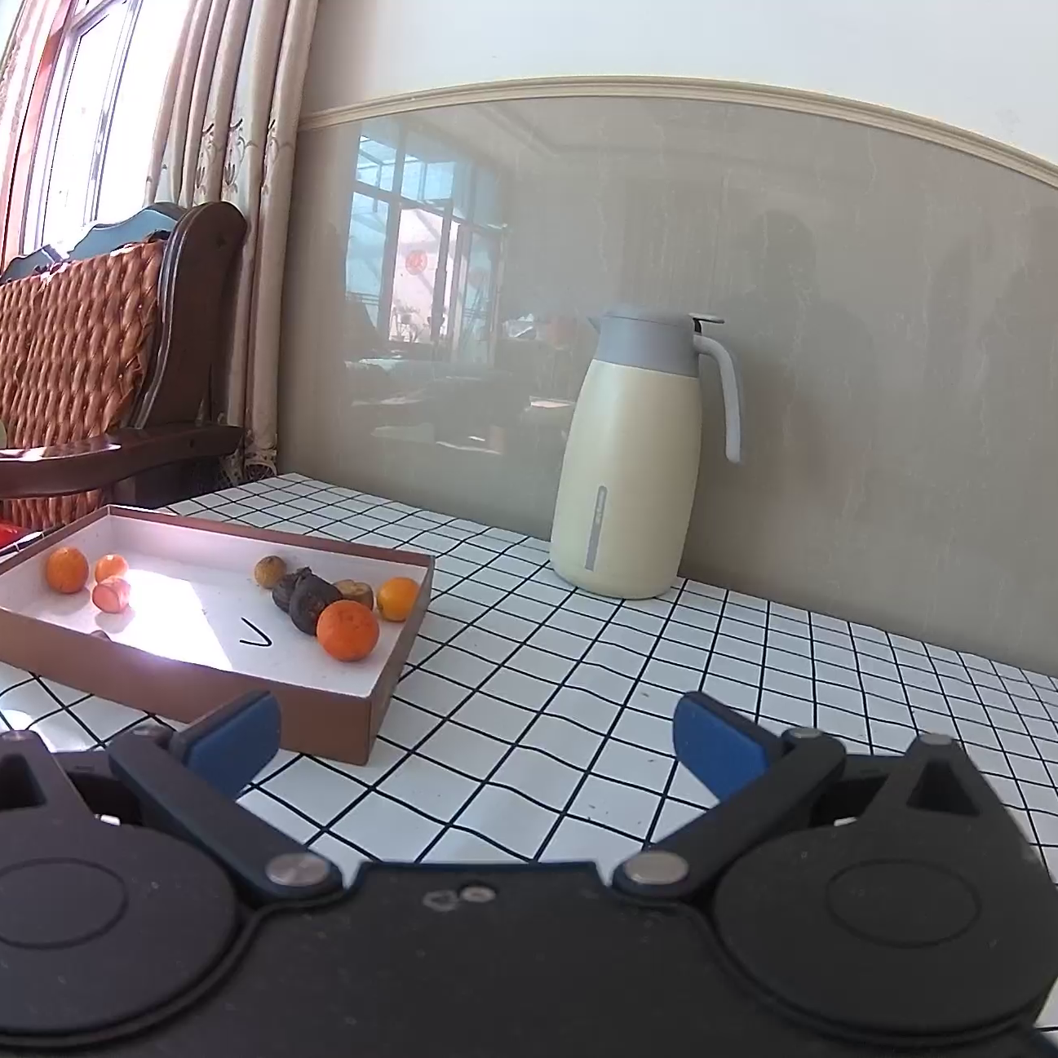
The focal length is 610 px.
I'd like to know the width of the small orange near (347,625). about 4.4 centimetres
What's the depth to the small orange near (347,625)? about 41.0 centimetres
